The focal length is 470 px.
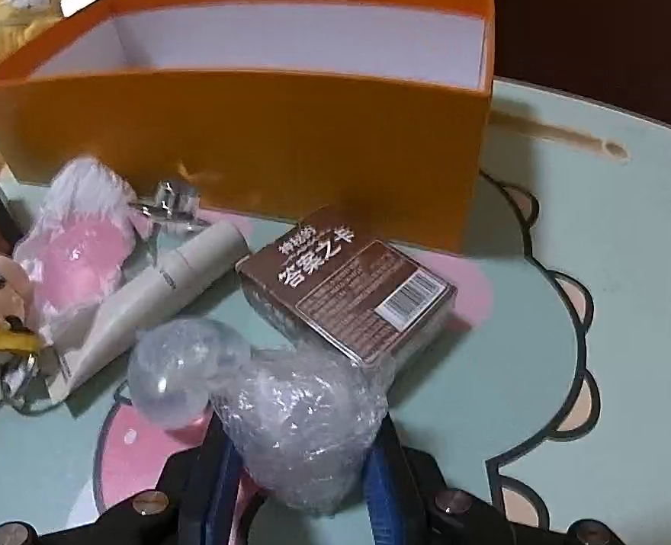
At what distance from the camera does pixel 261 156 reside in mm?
165

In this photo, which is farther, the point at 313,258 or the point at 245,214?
the point at 245,214

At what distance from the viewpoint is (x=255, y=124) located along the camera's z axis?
6.04 inches

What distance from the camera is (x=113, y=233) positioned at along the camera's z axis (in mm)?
161

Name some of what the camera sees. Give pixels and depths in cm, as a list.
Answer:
- bubble-wrap wad [303,432]: 9.5 cm

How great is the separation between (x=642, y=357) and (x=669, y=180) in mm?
123

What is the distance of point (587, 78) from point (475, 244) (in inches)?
25.55

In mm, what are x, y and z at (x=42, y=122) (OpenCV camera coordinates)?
(-129, -69, 173)

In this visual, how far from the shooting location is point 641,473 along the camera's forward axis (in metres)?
0.114

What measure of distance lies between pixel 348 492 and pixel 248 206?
0.119m

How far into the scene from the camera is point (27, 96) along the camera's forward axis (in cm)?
16.1

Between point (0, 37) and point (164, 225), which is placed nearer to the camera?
point (164, 225)

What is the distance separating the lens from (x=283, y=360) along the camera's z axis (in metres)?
0.103

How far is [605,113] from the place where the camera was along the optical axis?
242 mm

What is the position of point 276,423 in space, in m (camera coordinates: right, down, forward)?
(-0.012, 0.032, 0.096)

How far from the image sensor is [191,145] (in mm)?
167

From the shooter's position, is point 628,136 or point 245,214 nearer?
point 245,214

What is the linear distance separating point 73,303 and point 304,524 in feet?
0.334
